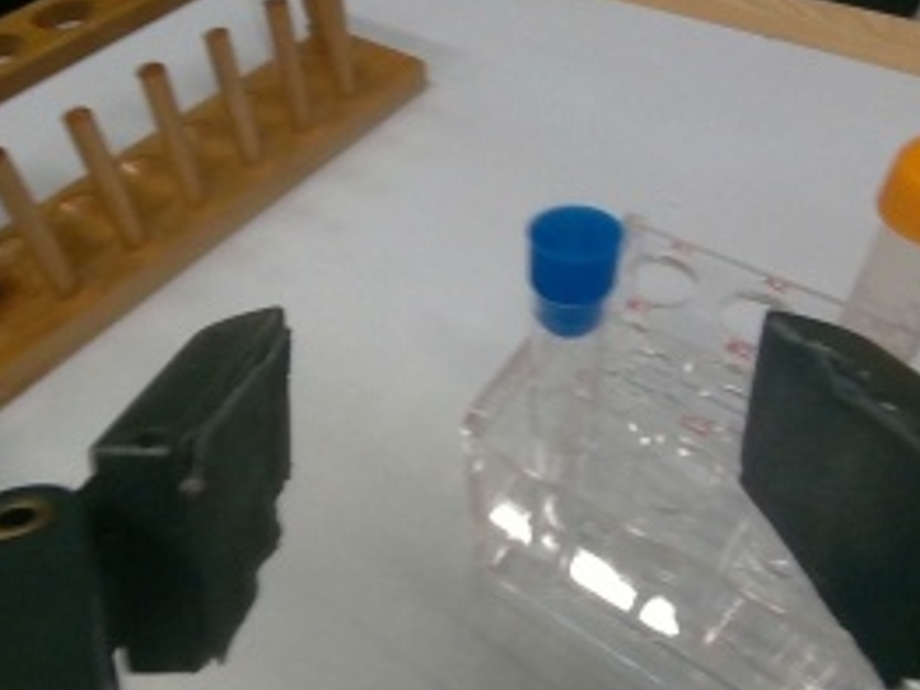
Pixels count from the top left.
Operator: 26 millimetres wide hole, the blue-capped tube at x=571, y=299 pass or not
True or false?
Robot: True.
